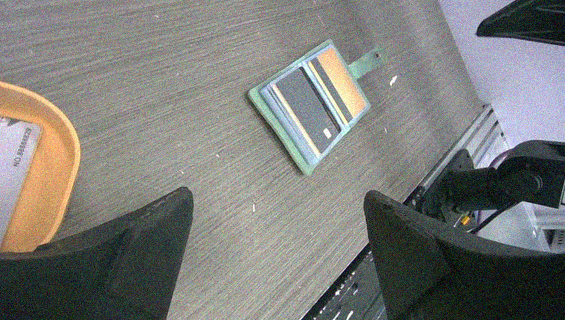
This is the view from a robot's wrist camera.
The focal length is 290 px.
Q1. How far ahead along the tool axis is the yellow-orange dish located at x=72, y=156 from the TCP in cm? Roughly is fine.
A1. around 4 cm

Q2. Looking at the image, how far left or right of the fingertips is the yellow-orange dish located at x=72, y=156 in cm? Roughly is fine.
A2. 13 cm left

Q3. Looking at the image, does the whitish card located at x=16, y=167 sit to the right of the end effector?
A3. no

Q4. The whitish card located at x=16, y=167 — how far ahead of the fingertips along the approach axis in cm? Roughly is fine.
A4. around 3 cm

